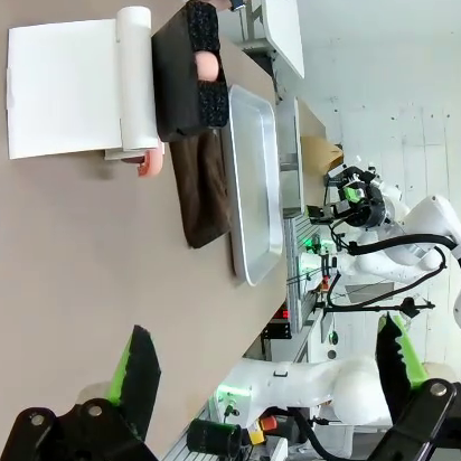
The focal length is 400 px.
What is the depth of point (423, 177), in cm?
383.5
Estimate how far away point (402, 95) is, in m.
3.83
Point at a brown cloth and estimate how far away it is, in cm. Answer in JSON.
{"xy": [197, 158], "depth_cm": 55.6}
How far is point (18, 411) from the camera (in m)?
0.25
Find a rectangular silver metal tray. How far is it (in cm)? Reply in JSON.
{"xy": [250, 134], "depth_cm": 83.0}
